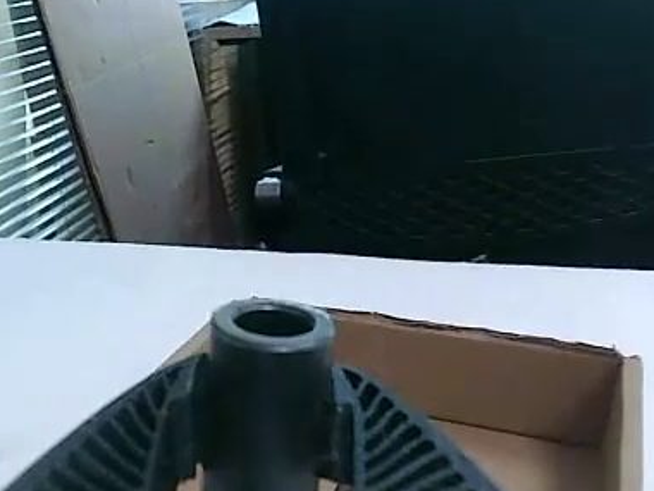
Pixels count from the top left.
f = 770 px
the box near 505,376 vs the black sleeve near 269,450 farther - The box.
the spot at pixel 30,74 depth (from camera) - 120.7cm.
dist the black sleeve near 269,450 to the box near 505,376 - 18.2cm.
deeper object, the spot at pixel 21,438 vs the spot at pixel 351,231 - The spot at pixel 351,231.
